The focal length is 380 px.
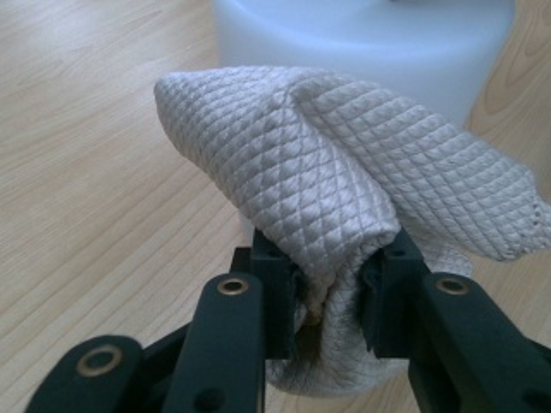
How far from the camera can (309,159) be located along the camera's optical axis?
0.07m

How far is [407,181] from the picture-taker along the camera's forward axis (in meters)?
0.08

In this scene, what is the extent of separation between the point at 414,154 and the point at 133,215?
0.16 meters

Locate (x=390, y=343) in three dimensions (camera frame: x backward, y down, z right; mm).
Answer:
(-76, 28, 23)

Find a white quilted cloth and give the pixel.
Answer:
[348, 162]

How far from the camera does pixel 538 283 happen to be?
0.18m

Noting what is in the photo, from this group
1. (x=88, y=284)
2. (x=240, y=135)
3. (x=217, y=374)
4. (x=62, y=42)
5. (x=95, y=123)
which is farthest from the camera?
(x=62, y=42)

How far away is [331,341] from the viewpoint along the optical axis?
0.08 m

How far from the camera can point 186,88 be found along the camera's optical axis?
8.0 centimetres

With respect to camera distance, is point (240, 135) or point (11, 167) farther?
point (11, 167)

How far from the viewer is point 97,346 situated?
61mm

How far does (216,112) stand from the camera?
0.245 ft

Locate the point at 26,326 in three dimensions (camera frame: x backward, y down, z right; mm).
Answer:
(-167, 53, -110)

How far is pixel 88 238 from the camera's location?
193 mm

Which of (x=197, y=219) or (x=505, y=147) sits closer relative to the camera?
(x=197, y=219)

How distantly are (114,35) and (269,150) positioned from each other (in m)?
0.30

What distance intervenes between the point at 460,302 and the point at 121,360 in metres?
0.06

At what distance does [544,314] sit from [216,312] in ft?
0.58
